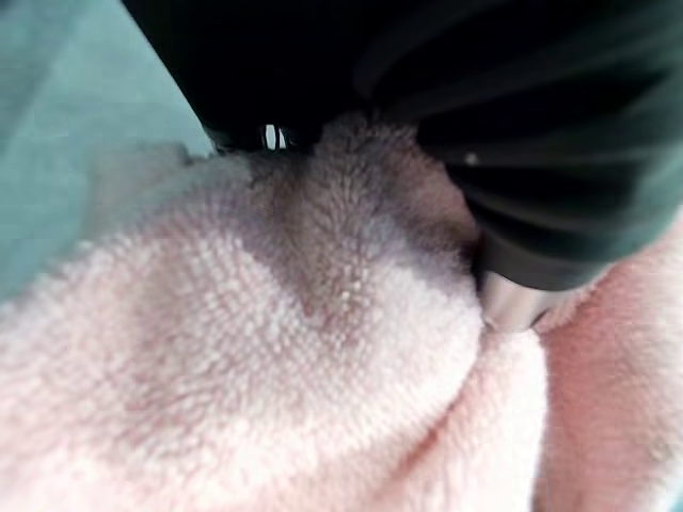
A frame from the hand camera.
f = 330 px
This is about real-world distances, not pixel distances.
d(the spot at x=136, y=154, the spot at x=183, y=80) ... 41 millimeters
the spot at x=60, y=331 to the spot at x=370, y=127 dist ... 97 millimeters
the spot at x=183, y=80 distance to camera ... 78 millimeters
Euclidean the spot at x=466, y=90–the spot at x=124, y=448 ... 111 millimeters
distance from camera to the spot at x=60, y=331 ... 87 millimeters
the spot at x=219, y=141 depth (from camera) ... 102 millimeters
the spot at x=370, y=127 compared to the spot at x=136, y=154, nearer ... the spot at x=370, y=127
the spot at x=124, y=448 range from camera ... 82 millimeters
